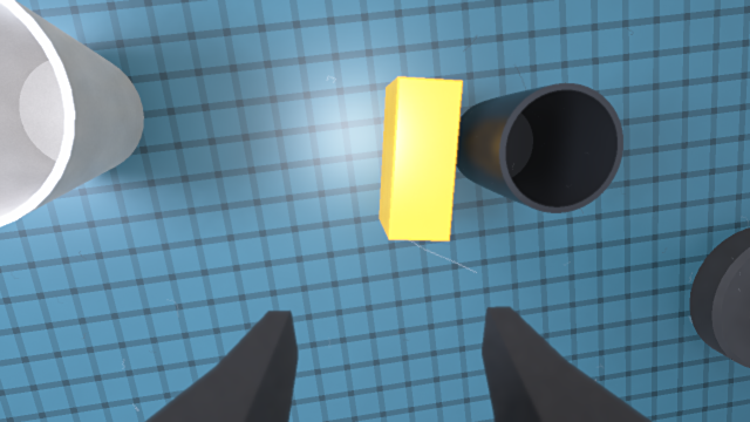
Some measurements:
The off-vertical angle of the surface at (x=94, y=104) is 9 degrees.
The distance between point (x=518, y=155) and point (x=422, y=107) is 3.3 inches.
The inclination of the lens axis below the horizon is 78 degrees.
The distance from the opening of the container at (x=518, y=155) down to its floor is 2.9 inches.
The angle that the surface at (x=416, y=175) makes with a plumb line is 90 degrees.
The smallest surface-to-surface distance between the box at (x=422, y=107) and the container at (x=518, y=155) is 0.3 inches.
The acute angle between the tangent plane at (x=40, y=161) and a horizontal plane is 80 degrees.
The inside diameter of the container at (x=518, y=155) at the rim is 1.8 inches.
